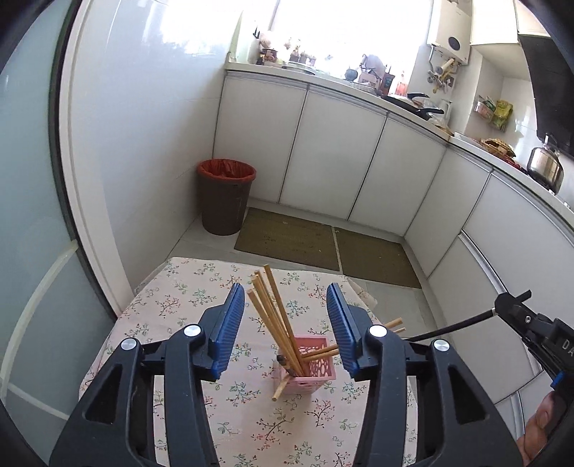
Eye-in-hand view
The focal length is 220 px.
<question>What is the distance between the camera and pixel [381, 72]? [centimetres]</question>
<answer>101.9cm</answer>
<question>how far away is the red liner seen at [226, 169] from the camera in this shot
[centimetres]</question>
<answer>101.9cm</answer>
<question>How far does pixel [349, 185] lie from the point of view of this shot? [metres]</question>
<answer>1.111m</answer>
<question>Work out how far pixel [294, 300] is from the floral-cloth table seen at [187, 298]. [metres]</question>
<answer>0.233m</answer>
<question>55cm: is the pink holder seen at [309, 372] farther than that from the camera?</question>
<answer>no</answer>
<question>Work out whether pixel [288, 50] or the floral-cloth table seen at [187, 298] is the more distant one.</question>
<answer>pixel [288, 50]</answer>
